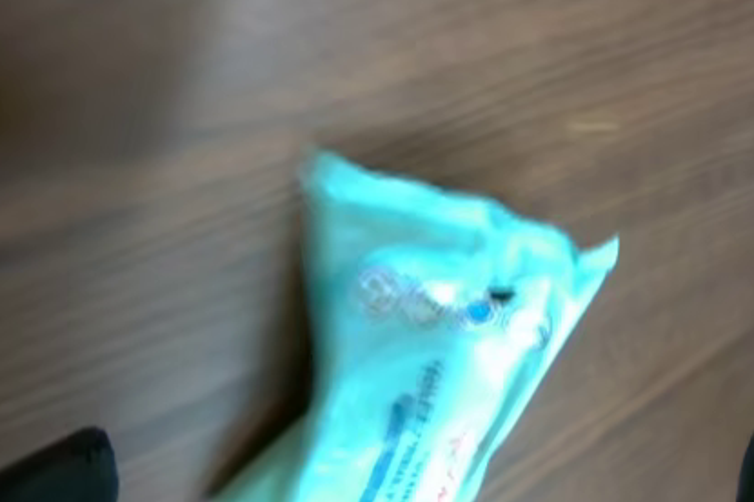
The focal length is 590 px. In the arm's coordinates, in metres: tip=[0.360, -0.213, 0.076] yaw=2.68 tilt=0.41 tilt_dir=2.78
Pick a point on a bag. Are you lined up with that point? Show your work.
Bag: pixel (455, 286)
Spot straight below the gripper: (303, 272)
Offset right in the picture: about 0.037 m
Offset up in the picture: about -0.002 m
Picture right, in the arm's axes = (cos(yaw), sin(yaw)) = (cos(2.68), sin(2.68)) = (-0.895, 0.445)
Picture up, in the arm's axes = (-sin(yaw), cos(yaw)) = (-0.445, -0.895)
Move = offset right * picture right + offset up * picture up = 0.037 * (-0.895, 0.445) + (-0.002) * (-0.445, -0.895) = (-0.032, 0.018) m
New position = tip + move = (0.360, -0.213) + (-0.032, 0.018) = (0.328, -0.195) m
Length of the move = sqrt((-0.032)^2 + 0.018^2) = 0.037 m
Lined up (within 0.02 m)? 0.037 >= 0.02, so no
